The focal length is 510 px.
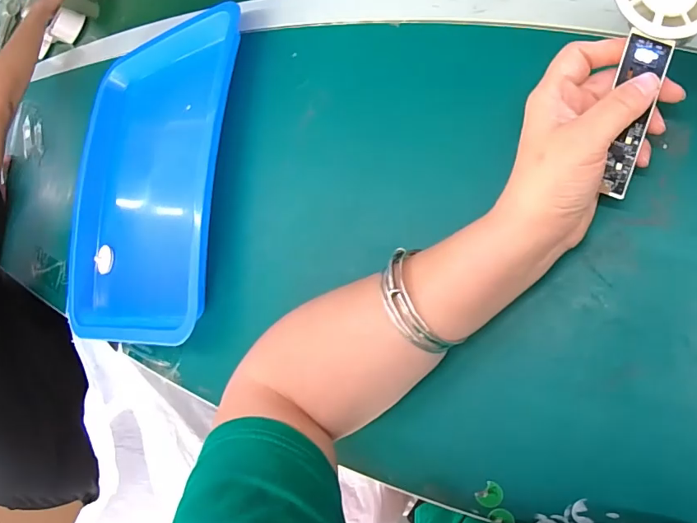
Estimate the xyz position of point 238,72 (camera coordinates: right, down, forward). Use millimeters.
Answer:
(-123, -186, 484)

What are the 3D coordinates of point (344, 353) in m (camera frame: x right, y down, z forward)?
(-0.003, 0.054, 0.301)

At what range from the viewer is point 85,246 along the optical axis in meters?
0.581

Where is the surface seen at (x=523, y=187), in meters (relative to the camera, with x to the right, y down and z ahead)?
(0.091, -0.040, 0.254)

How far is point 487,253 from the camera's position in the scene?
0.269 metres

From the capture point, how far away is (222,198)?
46.5 cm

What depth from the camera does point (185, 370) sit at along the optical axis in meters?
0.467

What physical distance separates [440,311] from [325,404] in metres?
0.093

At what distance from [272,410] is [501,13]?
1.064 ft

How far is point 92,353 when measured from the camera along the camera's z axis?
616 mm

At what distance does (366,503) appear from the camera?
2.706ft

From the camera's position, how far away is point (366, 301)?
0.996ft

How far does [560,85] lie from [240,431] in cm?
26.8

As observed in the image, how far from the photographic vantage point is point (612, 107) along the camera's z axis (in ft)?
0.722

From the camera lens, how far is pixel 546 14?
1.060 ft
